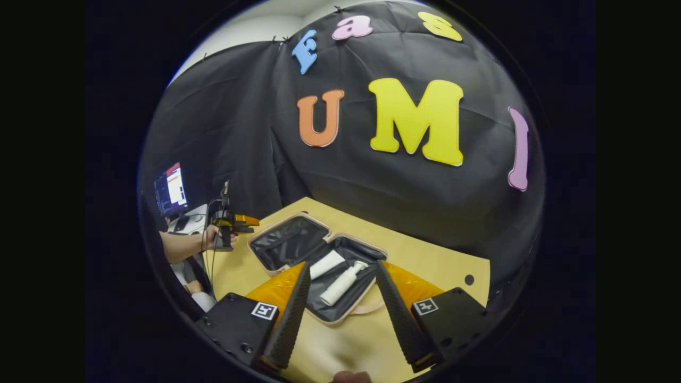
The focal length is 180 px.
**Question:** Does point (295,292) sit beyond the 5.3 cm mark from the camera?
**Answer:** yep

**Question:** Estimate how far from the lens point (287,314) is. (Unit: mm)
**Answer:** 74 mm

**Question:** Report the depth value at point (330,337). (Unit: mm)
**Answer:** 326 mm

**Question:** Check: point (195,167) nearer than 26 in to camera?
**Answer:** nope

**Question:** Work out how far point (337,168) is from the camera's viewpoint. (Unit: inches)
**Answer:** 31.9 in

